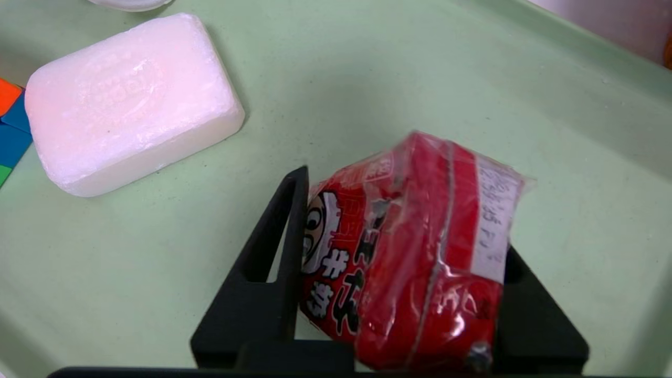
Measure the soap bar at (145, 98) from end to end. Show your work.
Physical size ≈ 8.5 cm
Endpoints: (35, 146), (222, 65)
Size in the image = √((222 − 35)² + (146 − 65)²) = 204 px
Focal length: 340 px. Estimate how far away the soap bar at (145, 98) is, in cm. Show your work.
Depth = focal length × physical size ÷ size in the image = 340 × 8.5 ÷ 204 = 14.2 cm
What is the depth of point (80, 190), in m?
0.148
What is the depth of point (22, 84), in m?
0.180
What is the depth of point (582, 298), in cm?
14.5
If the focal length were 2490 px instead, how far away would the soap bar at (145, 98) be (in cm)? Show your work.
Depth = focal length × physical size ÷ size in the image = 2490 × 8.5 ÷ 204 = 103.8 cm
